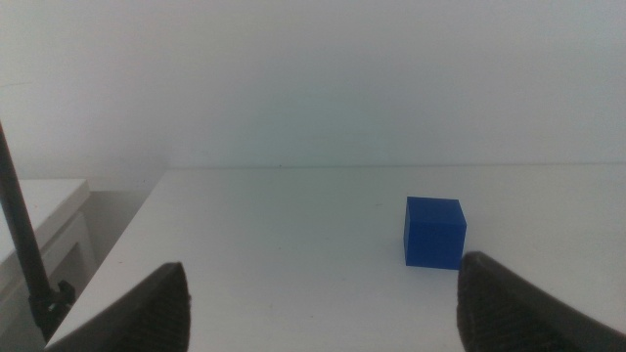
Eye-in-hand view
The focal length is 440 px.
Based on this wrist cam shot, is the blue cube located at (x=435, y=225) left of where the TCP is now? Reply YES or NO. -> NO.
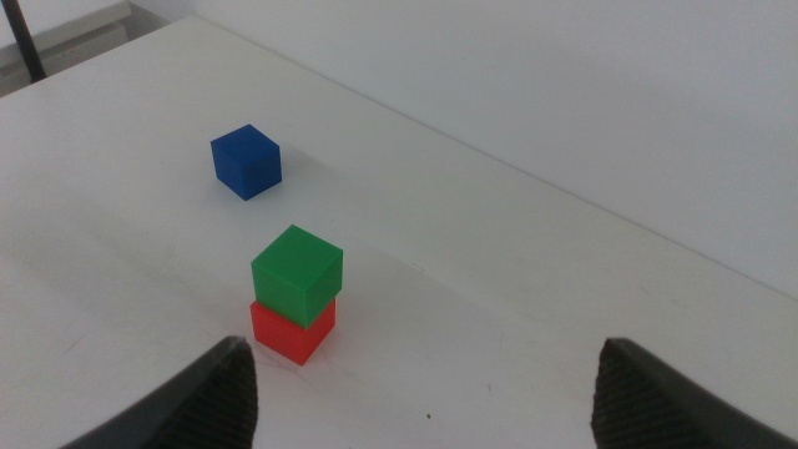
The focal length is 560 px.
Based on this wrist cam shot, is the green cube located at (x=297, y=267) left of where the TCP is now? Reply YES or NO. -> YES.
